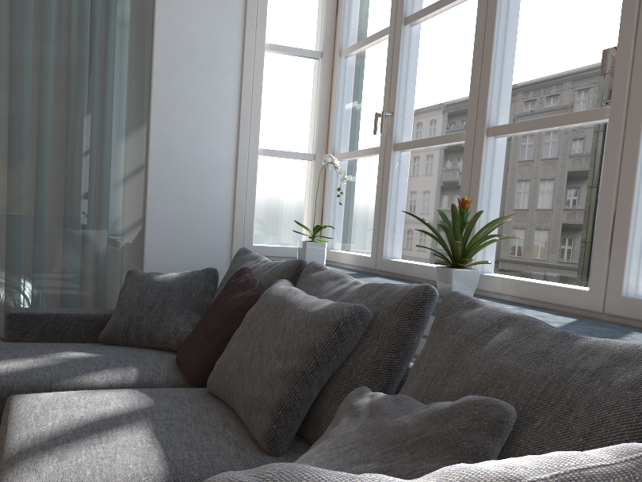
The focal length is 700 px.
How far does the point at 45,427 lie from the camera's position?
5.91 feet

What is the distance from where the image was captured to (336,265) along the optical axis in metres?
3.60

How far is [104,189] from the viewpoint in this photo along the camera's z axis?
11.2 feet

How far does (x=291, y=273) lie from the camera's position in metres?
2.52

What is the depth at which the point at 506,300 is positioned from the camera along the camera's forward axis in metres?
2.32

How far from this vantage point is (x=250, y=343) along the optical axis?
2.06m

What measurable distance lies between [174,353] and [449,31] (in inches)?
1013

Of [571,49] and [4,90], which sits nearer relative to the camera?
[4,90]

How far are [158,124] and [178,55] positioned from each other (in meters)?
0.35

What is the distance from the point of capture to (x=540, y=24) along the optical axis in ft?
83.4

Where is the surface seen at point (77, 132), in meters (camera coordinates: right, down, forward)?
(-1.16, -0.51, 3.34)

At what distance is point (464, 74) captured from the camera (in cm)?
2680

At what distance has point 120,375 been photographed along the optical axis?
8.00ft

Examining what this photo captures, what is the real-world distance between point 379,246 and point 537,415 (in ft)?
6.80

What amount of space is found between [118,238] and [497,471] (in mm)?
3088

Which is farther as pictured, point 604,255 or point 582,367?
point 604,255

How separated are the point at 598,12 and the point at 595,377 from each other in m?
26.2

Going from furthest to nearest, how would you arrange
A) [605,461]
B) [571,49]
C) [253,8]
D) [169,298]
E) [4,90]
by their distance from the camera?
[571,49] > [253,8] > [4,90] > [169,298] > [605,461]

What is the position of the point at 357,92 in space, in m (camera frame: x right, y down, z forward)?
(1.83, -7.43, 36.17)

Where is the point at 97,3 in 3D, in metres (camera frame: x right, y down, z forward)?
(-1.05, -1.11, 3.36)

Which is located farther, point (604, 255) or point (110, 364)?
point (110, 364)

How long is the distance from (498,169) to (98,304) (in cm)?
3271

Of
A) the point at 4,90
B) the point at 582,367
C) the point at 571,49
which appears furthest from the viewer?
the point at 571,49
